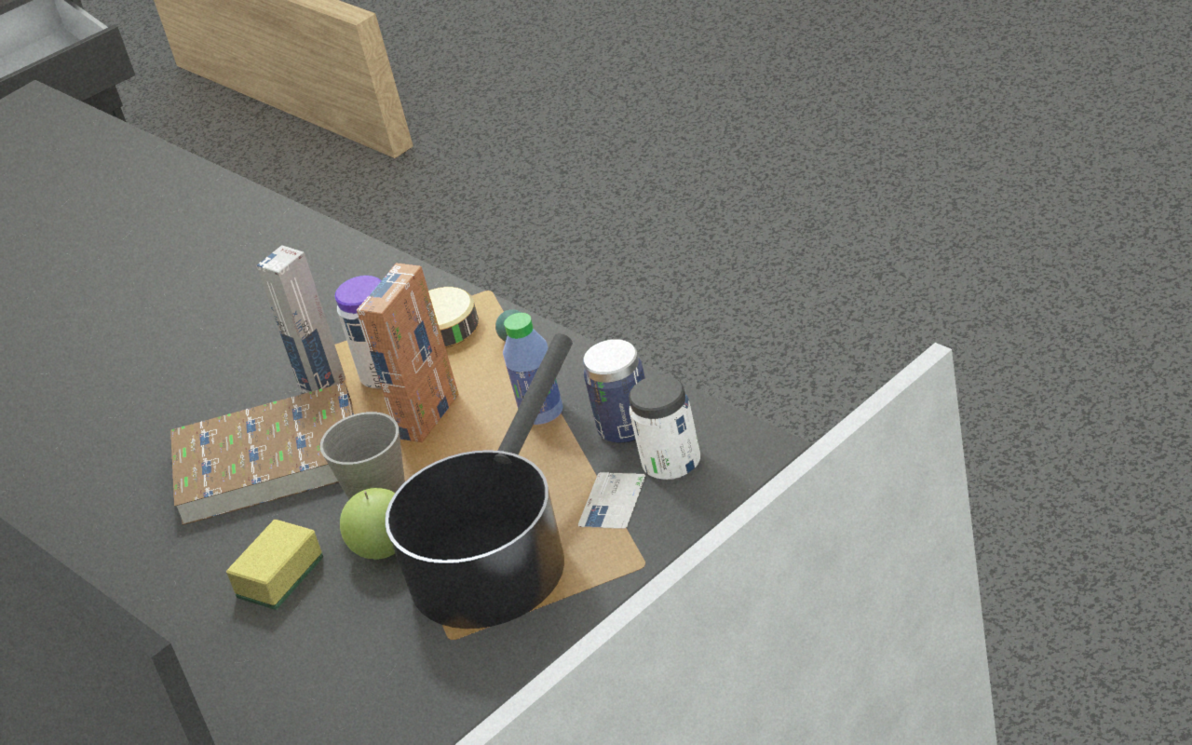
depth at the sponge located at (275,564)	2.26 m
the jar located at (664,427) - width	0.06 m
width of the box located at (301,319) in scene	0.05 m
